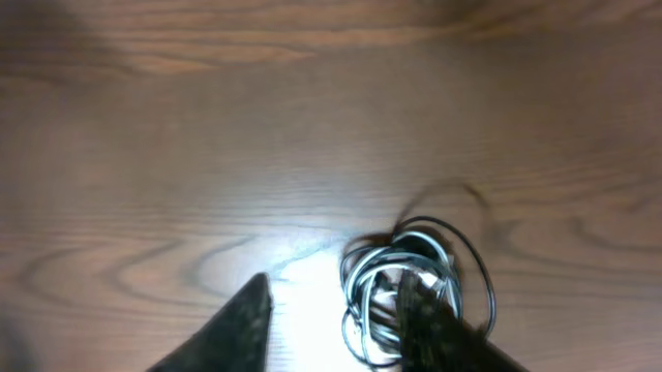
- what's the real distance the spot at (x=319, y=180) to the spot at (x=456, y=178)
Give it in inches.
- 5.4 in
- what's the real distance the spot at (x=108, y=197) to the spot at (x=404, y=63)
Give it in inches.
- 13.8 in
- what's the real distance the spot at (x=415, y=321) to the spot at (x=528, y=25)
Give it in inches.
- 13.4 in
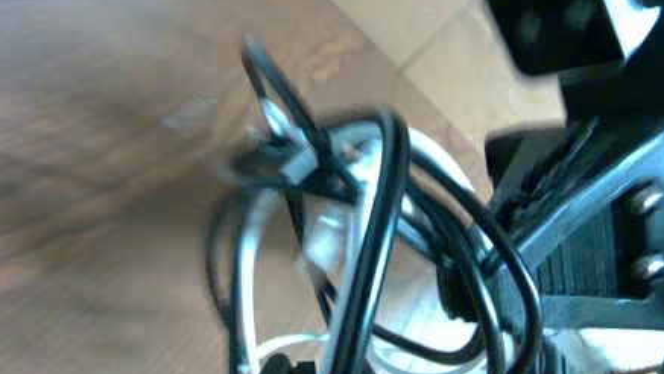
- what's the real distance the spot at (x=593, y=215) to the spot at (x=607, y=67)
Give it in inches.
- 2.0 in
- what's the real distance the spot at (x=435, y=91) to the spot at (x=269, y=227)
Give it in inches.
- 21.6 in
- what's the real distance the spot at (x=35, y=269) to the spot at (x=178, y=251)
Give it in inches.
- 3.7 in
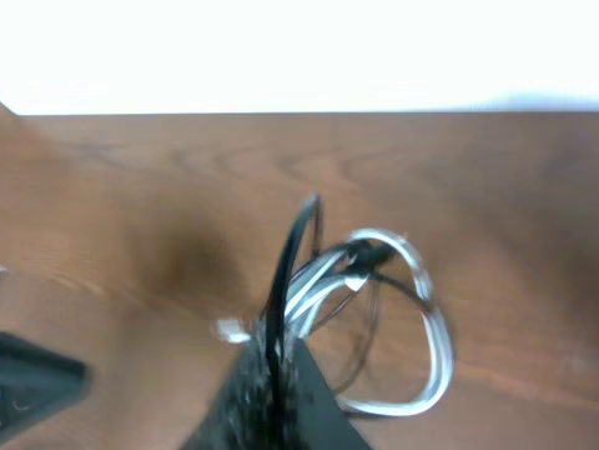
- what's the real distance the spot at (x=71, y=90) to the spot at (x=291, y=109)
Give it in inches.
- 18.2 in
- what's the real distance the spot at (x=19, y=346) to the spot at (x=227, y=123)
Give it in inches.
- 17.1 in
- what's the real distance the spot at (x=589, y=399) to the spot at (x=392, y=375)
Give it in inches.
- 6.3 in
